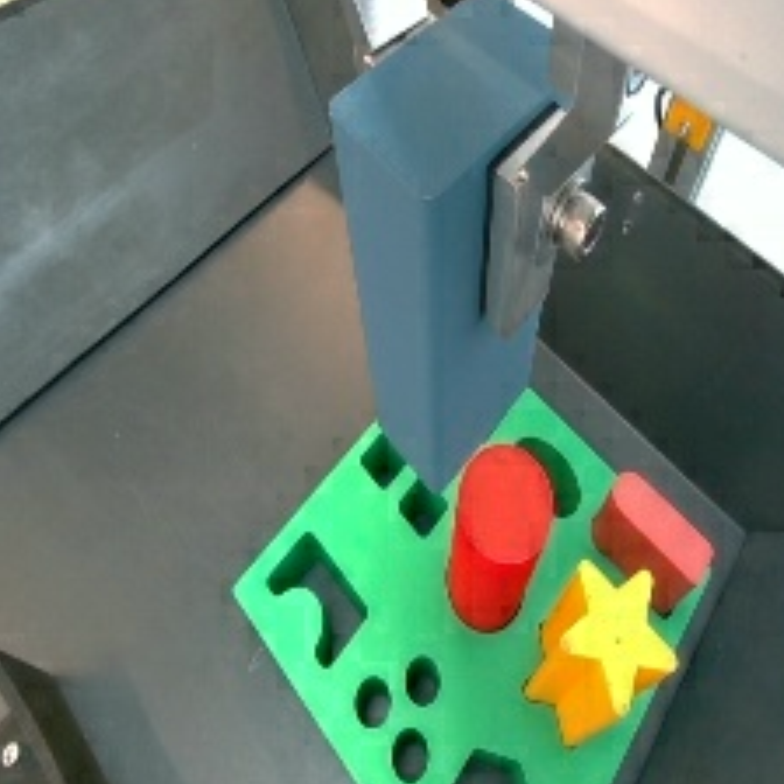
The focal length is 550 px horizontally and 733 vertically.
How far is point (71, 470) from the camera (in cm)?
43.9
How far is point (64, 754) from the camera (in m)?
0.323
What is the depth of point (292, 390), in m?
0.478
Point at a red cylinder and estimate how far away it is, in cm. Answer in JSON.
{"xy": [505, 505], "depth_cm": 28.1}
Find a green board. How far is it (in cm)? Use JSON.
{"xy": [372, 537], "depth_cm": 37.4}
